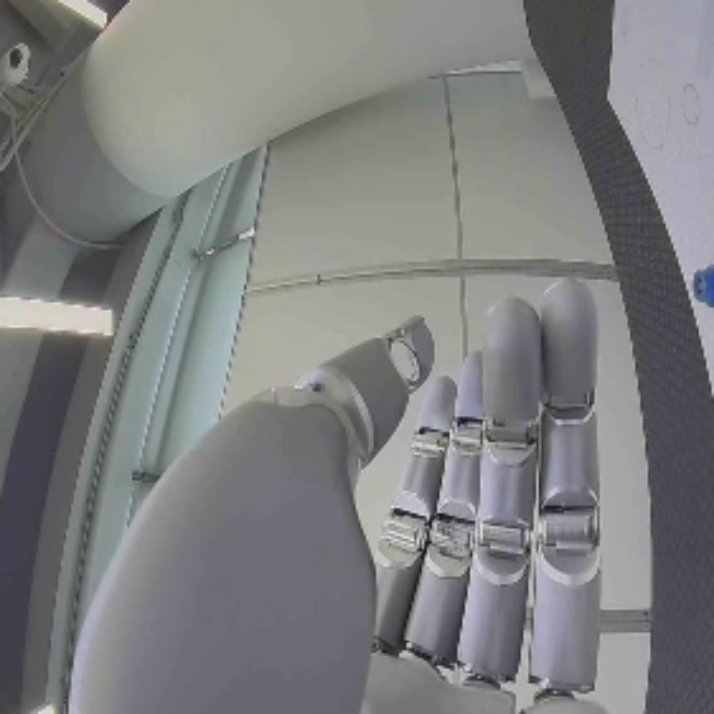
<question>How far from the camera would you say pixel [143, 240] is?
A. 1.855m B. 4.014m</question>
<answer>A.</answer>
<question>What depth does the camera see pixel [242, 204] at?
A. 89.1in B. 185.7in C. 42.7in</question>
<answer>A.</answer>
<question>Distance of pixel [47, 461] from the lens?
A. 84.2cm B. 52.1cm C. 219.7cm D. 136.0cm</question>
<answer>D.</answer>
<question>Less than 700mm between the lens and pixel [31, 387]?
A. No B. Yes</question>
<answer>A.</answer>
